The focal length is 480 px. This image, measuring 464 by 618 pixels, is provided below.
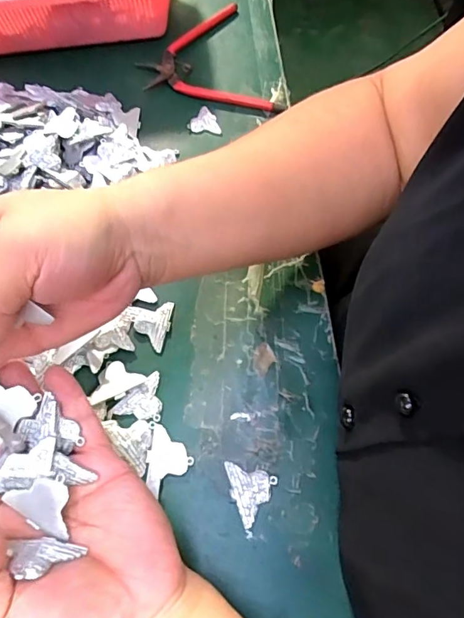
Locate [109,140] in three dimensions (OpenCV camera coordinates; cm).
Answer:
(-10.0, -13.8, 38.0)

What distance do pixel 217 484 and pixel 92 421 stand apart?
8.9 centimetres

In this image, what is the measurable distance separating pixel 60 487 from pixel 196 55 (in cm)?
40.8

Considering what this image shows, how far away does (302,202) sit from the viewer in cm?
27.0

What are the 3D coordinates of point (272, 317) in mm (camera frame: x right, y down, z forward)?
(27, 4, 337)

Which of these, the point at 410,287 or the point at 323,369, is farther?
the point at 323,369

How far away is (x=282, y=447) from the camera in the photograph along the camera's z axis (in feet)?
0.985

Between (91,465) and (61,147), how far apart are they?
0.265 meters

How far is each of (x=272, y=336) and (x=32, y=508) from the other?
17.4 cm

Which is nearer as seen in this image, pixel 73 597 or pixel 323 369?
pixel 73 597

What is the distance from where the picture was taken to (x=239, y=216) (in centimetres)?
25.2

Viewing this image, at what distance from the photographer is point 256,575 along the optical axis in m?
0.272

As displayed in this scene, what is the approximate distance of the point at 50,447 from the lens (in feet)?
0.755

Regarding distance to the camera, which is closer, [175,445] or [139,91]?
[175,445]

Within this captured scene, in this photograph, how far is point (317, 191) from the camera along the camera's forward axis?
272mm

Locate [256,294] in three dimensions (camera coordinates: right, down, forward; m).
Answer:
(0.017, -0.012, 0.343)

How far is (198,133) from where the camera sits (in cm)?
41.5

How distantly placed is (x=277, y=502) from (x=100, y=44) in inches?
17.42

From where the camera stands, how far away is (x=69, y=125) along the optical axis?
38.6cm

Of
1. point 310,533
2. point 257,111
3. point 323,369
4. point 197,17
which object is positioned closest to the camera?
point 310,533

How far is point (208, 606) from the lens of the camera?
22.4 cm

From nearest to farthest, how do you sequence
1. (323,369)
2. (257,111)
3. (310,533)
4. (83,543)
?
(83,543) → (310,533) → (323,369) → (257,111)

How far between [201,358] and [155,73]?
291 mm
